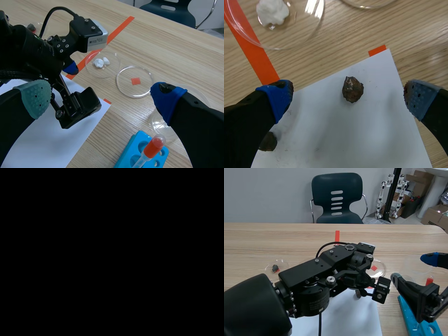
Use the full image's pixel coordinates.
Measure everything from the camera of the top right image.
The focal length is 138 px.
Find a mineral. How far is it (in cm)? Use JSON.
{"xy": [352, 89], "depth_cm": 13.0}
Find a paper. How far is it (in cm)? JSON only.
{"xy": [371, 140], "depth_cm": 16.4}
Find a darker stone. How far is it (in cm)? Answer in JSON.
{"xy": [268, 141], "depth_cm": 14.7}
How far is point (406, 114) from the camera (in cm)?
15.9
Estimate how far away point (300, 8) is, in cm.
13.2
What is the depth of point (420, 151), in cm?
17.0
